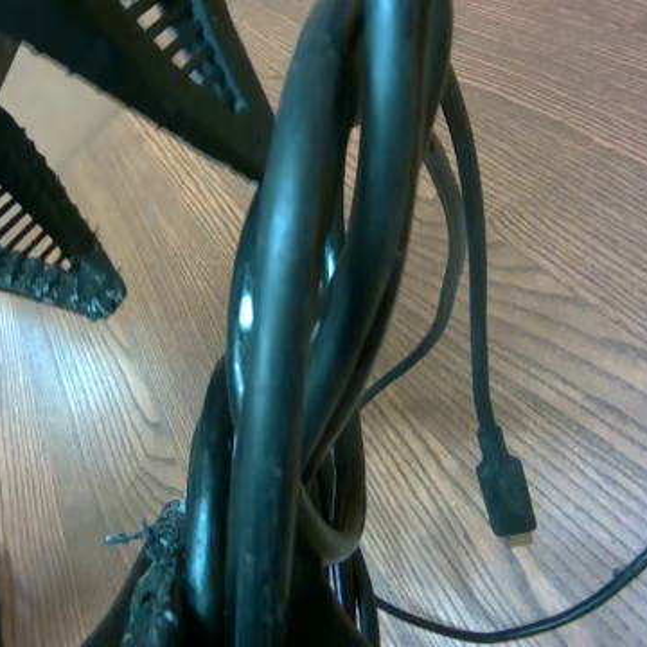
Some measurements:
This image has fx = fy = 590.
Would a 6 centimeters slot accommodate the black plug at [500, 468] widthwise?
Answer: yes
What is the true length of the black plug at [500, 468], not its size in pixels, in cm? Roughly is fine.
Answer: 6 centimeters
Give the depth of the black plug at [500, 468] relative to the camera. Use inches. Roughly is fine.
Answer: 13 inches
